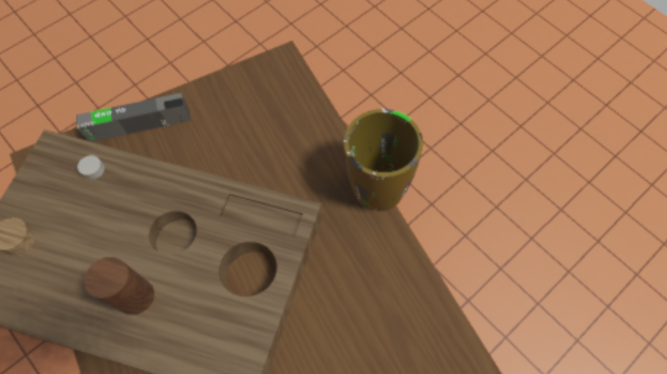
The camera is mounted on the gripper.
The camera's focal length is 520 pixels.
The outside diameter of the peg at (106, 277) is 2 cm.
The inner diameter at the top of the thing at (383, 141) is 4 cm.
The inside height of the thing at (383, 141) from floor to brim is 6 cm.
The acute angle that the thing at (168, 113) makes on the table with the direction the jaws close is 16°.
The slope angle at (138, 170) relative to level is 0°.
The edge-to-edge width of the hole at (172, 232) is 3 cm.
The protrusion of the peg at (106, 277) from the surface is 4 cm.
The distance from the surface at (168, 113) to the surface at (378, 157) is 15 cm.
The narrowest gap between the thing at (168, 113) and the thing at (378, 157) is 13 cm.
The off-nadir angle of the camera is 27°.
